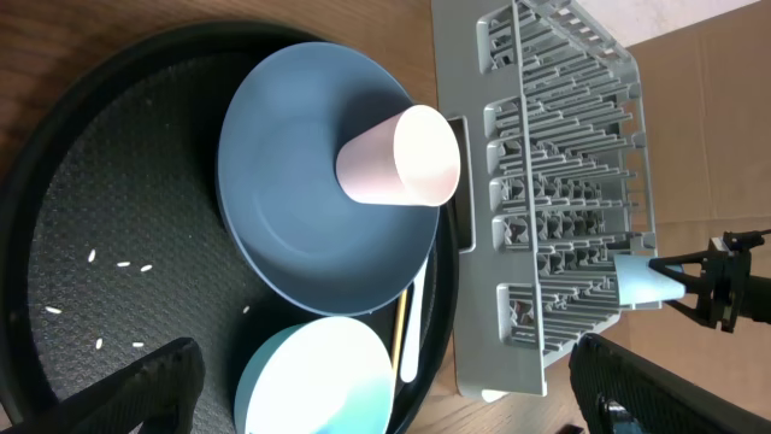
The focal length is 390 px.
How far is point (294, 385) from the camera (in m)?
0.293
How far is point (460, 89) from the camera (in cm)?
43.5
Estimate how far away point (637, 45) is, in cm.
88.9
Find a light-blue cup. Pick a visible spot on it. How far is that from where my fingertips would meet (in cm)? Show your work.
Where the fingertips would meet: at (384, 355), depth ~ 9.5 cm
Light-blue cup: at (317, 377), depth ~ 30.6 cm
Ahead = object depth - fingertip depth = 30.6 - 9.5 = 21.1 cm
Right of the fingertips ~ -5.5 cm
Down from the fingertips ~ 9.2 cm
Straight-line distance = sqrt(ahead**2 + right**2 + down**2) = sqrt(21.1**2 + (-5.5)**2 + 9.2**2) = 23.7 cm
